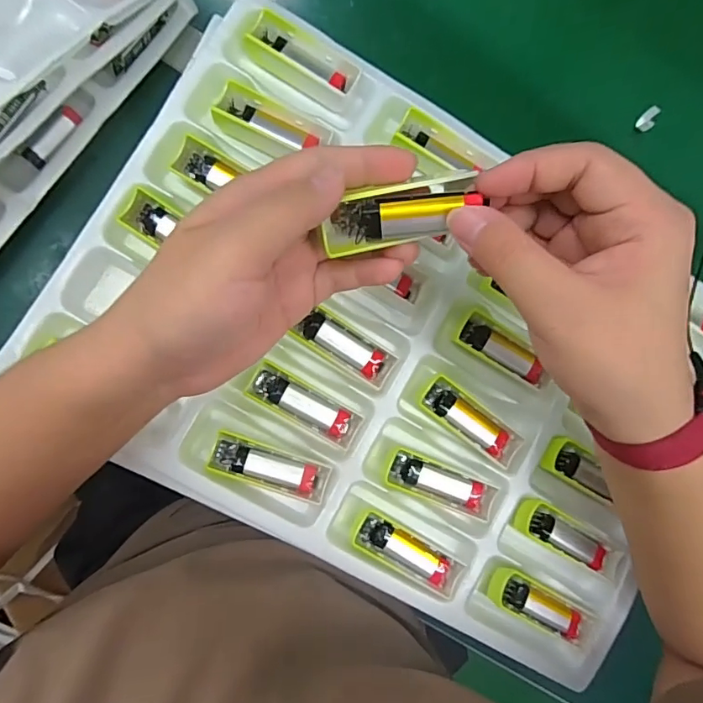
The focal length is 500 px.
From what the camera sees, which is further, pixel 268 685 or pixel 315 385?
pixel 315 385

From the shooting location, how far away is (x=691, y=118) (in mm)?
662

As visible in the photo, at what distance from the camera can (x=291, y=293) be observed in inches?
9.94

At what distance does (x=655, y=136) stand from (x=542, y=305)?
2.129 feet

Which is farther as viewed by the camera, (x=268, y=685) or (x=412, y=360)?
(x=412, y=360)

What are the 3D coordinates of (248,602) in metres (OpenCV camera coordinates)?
(-0.065, 0.157, 0.305)

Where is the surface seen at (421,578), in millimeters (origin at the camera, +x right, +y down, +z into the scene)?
(47, 155, 338)

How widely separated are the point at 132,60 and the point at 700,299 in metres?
0.497

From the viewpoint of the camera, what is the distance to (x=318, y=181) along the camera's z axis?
21.4 centimetres

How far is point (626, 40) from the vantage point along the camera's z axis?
66.5cm

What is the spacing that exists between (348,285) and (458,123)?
18.7 cm

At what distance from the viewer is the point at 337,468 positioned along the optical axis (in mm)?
333

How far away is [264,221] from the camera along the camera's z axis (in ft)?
0.662

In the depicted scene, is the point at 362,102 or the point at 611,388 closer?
the point at 611,388

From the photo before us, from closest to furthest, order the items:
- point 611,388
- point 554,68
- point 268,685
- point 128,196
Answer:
1. point 611,388
2. point 268,685
3. point 128,196
4. point 554,68

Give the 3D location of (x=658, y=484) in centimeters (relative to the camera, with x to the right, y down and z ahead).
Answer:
(14.6, 6.4, 24.1)

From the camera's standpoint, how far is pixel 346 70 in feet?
1.196

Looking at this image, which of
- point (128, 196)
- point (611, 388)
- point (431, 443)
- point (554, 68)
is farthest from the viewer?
point (554, 68)

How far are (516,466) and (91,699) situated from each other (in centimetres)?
28.0

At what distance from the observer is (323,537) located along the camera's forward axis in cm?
33.1

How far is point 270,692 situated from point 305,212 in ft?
0.750

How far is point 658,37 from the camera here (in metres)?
0.649
